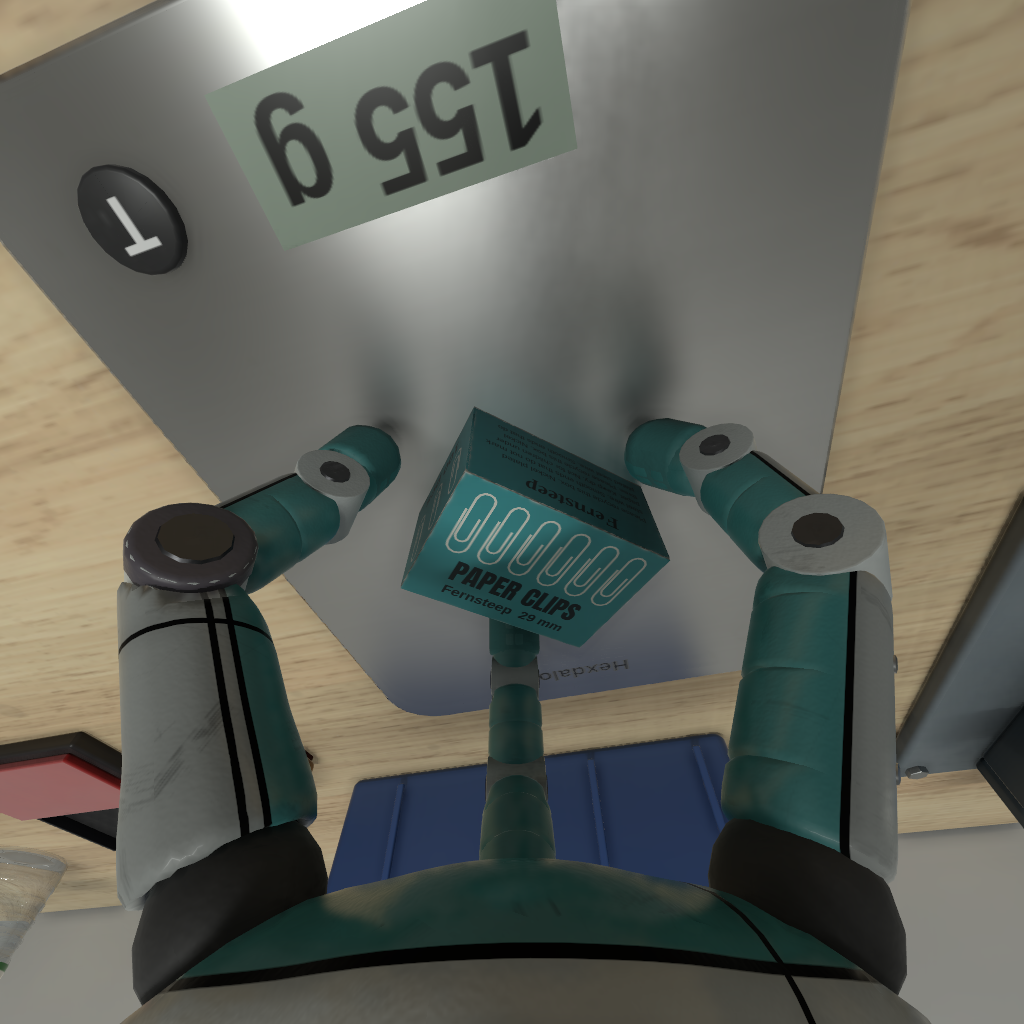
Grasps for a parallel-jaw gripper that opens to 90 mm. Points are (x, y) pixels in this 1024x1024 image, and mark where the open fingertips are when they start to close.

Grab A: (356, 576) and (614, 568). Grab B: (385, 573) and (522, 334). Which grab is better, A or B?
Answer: B

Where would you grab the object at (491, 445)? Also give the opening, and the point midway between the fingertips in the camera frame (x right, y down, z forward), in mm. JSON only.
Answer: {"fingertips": [[383, 504], [679, 489]], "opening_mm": 79, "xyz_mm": [5, -4, 120]}

